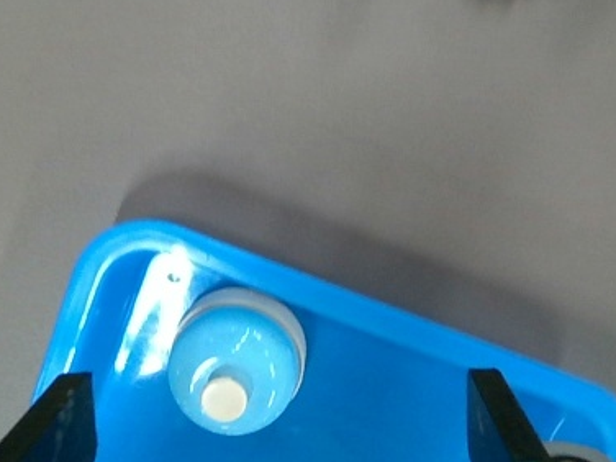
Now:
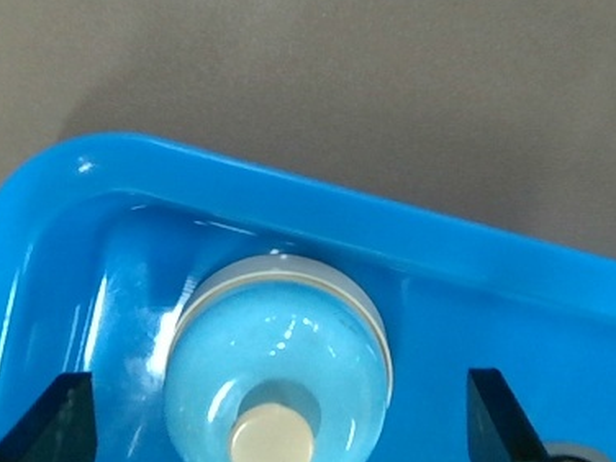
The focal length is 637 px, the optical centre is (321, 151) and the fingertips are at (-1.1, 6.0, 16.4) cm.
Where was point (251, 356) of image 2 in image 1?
[220, 349]
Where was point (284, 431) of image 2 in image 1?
[231, 393]
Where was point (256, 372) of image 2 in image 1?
[221, 359]
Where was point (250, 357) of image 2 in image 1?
[219, 350]
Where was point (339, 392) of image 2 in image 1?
[266, 375]
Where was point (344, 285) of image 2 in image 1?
[283, 314]
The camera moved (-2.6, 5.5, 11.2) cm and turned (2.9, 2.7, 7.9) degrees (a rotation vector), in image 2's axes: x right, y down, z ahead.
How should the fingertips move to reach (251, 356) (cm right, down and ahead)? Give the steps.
Same point in image 1: (220, 349)
Lens distortion: small
Without the rotation = (220, 349) rotated by (-2.9, -2.7, -7.9) degrees = (218, 401)
Disparity in y = 401 - 356 = 45 px
Pixels from centre = 401 - 151 = 250 px
Depth = (focal length × move down - pixels from centre × move ahead) / disparity = (637 × 5.5 - 250 × 11.2) / 45 = (3503.5 - 2800) / 45 = 703.5 / 45 = 15.6 cm
Right of the camera = (x - centre x) × depth / focal length = (251 - 321) × 15.6 / 637 = -1.7 cm
Down from the camera = (y - centre y) × depth / focal length = (356 - 151) × 15.6 / 637 = 5.0 cm
Offset = (right, down, depth) - fingertips = (-1.7, 5.0, 15.6) - (-1.1, 6.0, 16.4) = (-0.6, -1.0, -0.8) cm
Between the fingers? maybe
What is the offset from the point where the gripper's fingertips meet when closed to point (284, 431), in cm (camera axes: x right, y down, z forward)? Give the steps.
Same point in image 1: (231, 393)
Lens distortion: small
Without the rotation = (231, 393) rotated by (-2.9, -2.7, -7.9) degrees = (235, 445)
Disparity in x = 235 - 284 = -49 px
Pixels from centre = 235 - 321 = -86 px
Depth = (focal length × move right - pixels from centre × move ahead) / disparity = (637 × (-2.6) - (-86) × 11.2) / (-49) = (-1656.2 - (-963.2)) / (-49) = -693 / (-49) = 14.1 cm
Right of the camera = (x - centre x) × depth / focal length = (284 - 321) × 14.1 / 637 = -0.8 cm
Down from the camera = (y - centre y) × depth / focal length = (431 - 151) × 14.1 / 637 = 6.2 cm
Offset = (right, down, depth) - fingertips = (-0.8, 6.2, 14.1) - (-1.1, 6.0, 16.4) = (0.3, 0.2, -2.3) cm
Between the fingers? yes
